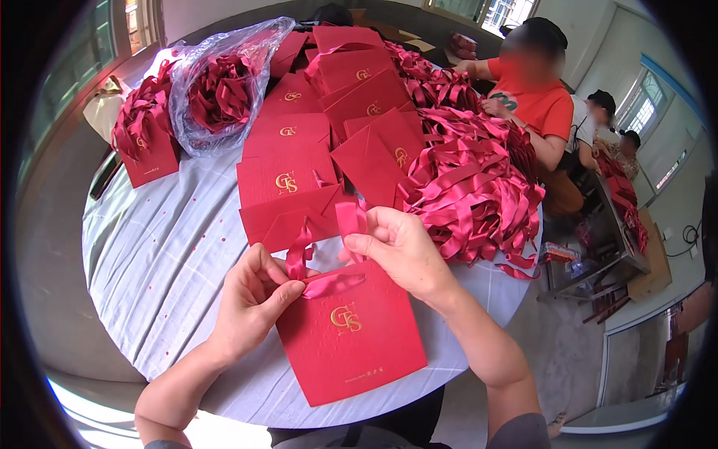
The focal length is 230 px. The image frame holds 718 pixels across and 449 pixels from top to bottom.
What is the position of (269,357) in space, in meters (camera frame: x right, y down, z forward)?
(-0.119, 0.154, 0.225)

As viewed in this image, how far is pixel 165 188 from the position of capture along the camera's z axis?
304mm

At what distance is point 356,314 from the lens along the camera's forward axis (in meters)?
0.222

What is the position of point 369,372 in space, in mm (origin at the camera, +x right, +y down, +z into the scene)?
(1, 152, 209)

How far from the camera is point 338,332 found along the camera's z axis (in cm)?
21.5

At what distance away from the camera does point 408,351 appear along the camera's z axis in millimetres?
222

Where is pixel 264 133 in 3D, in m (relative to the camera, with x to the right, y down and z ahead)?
(-0.175, -0.157, 0.334)

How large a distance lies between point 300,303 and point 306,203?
5.32 inches

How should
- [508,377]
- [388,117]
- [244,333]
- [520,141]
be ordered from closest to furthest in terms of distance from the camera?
[244,333] → [508,377] → [388,117] → [520,141]

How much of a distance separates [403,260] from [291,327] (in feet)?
0.425

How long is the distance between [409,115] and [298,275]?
0.306 metres

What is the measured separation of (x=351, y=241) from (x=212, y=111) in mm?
417

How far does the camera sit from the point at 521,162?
42.1 centimetres

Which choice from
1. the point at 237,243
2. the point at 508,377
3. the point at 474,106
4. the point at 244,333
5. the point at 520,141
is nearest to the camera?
the point at 244,333

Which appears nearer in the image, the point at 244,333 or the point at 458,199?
the point at 244,333

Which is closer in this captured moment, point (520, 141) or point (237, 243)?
point (237, 243)

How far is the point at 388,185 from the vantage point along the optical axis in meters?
0.322

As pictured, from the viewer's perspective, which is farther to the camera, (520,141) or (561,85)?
(561,85)

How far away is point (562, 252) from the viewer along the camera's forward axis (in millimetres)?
1201

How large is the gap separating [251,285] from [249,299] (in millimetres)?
14

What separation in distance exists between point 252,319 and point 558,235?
2.205 m

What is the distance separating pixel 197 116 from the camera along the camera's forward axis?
0.315 m

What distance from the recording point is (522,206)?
0.268 m
